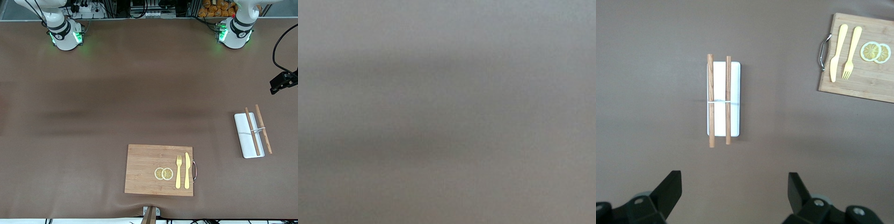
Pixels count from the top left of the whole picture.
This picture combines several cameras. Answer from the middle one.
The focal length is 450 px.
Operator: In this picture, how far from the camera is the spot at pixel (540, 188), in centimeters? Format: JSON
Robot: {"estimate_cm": 58.2}
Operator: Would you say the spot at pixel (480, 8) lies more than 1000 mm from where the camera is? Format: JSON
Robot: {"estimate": false}
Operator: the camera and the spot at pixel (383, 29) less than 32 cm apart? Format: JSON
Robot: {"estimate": false}
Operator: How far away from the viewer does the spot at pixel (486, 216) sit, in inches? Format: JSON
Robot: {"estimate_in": 23.4}
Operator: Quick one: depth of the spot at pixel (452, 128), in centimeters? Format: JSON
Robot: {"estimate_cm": 57.1}
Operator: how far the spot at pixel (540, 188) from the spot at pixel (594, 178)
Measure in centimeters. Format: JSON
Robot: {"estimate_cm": 7.0}
